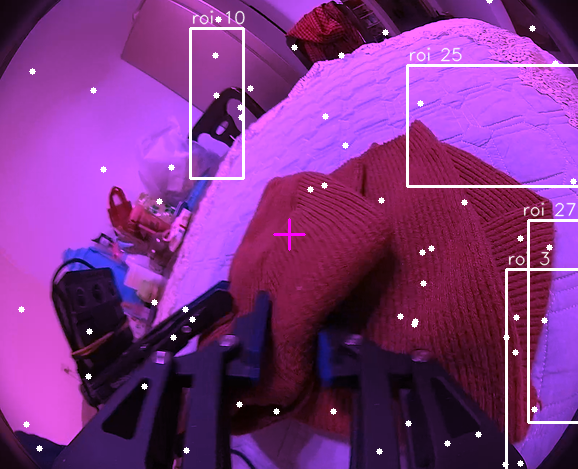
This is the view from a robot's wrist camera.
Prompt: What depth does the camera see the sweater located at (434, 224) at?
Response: 9.6 cm or so.

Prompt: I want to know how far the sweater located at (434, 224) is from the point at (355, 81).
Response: I get 30.3 cm.

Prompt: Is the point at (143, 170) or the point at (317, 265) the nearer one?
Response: The nearer one is the point at (317, 265).

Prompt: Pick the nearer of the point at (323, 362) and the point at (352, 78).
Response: The point at (323, 362) is nearer.

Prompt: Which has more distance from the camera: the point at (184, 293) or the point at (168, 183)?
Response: That's the point at (168, 183).

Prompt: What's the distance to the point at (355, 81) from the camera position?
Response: The point at (355, 81) sits about 27.0 cm away.

